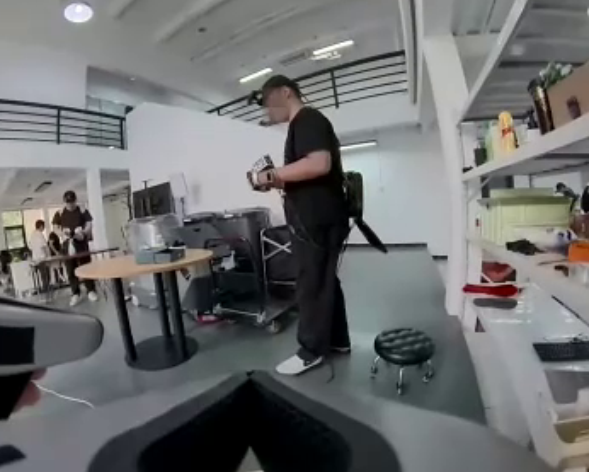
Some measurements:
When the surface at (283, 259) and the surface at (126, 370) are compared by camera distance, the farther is the surface at (283, 259).
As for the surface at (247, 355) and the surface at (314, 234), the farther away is the surface at (247, 355).
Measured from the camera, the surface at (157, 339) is 1.83 m away.
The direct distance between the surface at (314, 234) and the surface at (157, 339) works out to 1.57 m.
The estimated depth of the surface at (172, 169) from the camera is 4.06 m.
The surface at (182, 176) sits 3.85 m from the camera.
